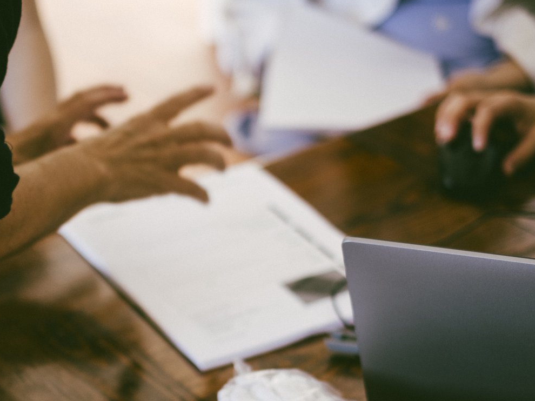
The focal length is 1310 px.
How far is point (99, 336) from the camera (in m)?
1.084
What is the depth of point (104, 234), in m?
1.200
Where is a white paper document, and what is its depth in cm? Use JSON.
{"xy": [220, 265], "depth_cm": 115.7}
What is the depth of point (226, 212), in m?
1.230
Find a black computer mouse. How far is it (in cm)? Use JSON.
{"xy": [472, 164], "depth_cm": 121.7}
